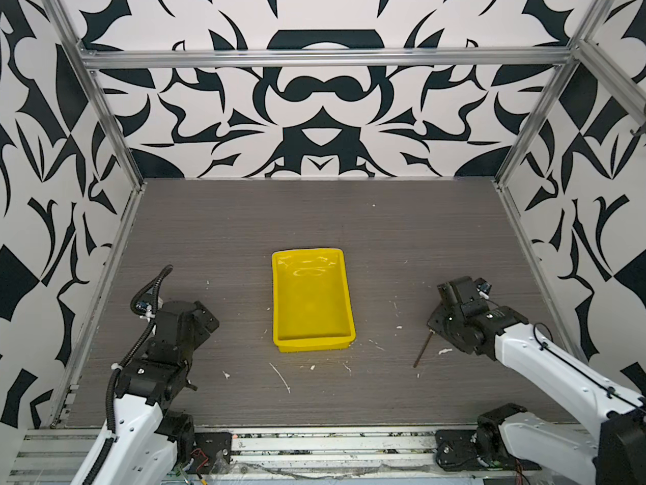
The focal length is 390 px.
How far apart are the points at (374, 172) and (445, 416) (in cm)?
73.3
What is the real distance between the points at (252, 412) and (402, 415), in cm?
31.3
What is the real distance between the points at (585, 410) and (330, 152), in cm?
89.2
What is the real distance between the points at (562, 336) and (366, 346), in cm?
48.1
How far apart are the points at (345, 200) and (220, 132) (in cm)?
44.0
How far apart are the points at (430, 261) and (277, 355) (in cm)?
47.9
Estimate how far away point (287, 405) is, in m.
0.819
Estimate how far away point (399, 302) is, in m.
0.964
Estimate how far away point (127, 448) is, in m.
0.498
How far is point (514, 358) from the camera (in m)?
0.569
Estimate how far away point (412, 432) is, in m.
0.787
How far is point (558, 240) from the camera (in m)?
1.013
